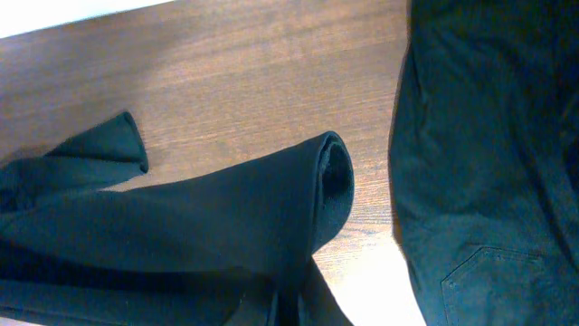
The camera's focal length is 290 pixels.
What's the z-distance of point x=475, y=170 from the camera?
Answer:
15.7 in
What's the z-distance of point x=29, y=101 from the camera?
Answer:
19.1 in
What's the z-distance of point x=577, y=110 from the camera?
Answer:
15.3 in
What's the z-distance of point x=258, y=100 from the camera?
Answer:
17.6 in
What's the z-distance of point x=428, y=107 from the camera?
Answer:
16.4 in
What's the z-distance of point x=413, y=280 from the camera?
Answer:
15.3 in
